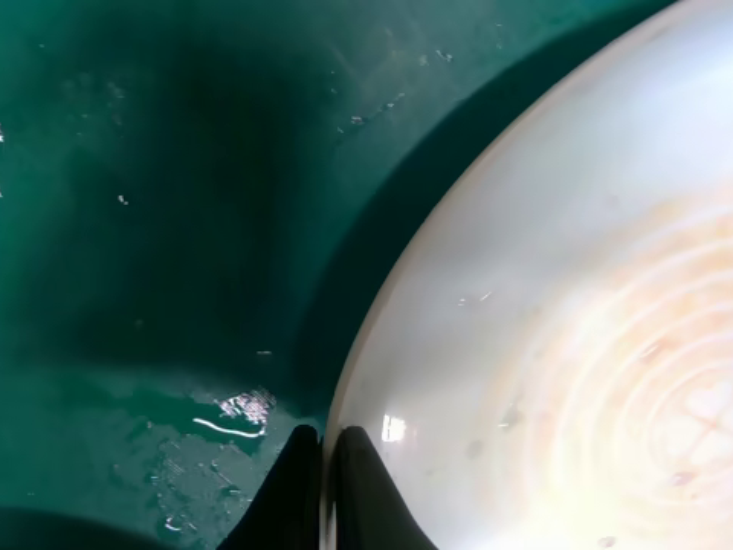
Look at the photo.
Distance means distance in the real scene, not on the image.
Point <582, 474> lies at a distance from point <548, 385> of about 1.0in.
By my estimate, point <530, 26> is 3.5in from the camera.
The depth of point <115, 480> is 4.0in.
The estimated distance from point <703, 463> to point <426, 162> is 3.9in.
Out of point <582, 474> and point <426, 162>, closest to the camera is point <426, 162>.
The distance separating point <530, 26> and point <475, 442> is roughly 3.3in.
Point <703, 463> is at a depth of 4.9in.
